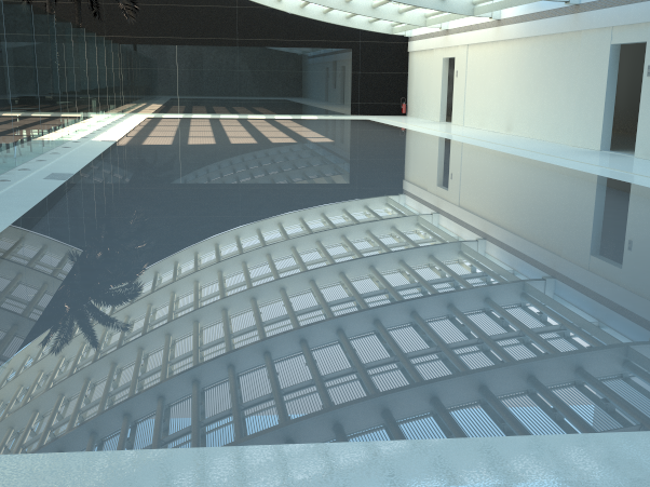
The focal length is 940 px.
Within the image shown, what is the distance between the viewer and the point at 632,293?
6977 millimetres

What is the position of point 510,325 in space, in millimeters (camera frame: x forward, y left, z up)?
(5964, -1178, -522)

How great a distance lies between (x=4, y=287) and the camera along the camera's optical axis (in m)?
6.87

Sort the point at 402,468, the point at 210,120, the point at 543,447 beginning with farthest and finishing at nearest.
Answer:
1. the point at 210,120
2. the point at 543,447
3. the point at 402,468

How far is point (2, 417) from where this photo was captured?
13.7 feet

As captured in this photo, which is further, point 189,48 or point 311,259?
point 189,48

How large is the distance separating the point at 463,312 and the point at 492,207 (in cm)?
566

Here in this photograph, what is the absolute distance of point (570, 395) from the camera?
15.1 feet

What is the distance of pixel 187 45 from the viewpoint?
128 feet

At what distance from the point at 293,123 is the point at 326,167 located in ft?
56.6

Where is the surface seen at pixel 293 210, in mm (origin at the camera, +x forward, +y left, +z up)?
(11307, 375, 380)

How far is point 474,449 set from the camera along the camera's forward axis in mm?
3843

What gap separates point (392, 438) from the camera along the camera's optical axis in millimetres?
3976

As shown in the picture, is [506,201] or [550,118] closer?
[506,201]

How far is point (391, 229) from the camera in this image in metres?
9.90

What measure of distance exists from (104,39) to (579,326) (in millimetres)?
28190

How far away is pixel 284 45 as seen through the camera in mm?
40733

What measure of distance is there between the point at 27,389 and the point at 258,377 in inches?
45.0

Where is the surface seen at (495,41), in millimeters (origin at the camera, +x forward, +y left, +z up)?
(29569, -5145, 6011)

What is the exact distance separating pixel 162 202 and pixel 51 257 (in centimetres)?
382

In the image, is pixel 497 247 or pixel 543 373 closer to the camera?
pixel 543 373

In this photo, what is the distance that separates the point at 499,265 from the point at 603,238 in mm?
2029

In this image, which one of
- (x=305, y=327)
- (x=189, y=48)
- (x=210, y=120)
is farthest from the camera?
(x=189, y=48)
